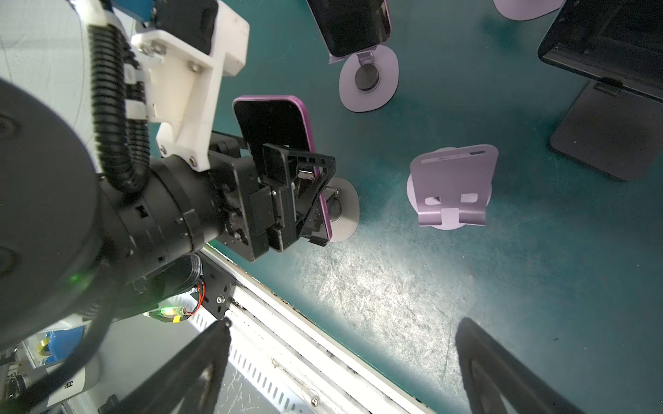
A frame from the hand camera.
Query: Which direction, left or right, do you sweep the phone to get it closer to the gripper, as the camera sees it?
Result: right
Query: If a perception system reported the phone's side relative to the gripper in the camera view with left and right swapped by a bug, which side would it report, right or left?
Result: right
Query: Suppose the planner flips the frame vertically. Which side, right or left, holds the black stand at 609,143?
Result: right
